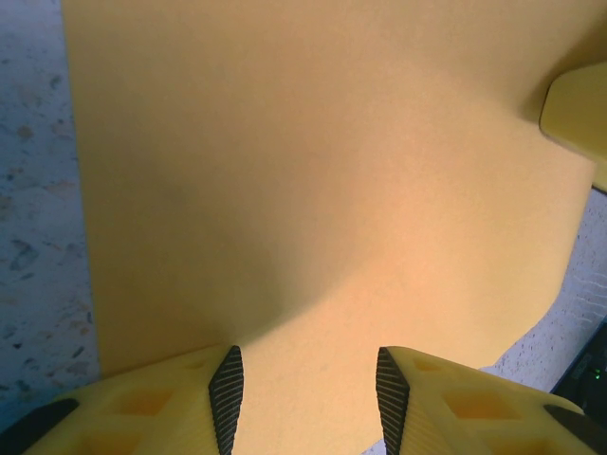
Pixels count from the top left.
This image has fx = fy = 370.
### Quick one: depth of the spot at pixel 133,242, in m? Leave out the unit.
0.072

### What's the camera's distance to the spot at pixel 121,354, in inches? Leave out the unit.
3.0

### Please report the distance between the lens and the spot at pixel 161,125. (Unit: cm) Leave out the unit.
7.0

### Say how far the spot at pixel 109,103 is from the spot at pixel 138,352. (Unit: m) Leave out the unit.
0.050

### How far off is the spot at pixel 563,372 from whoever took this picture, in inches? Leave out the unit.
13.6

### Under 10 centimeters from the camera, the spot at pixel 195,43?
Yes

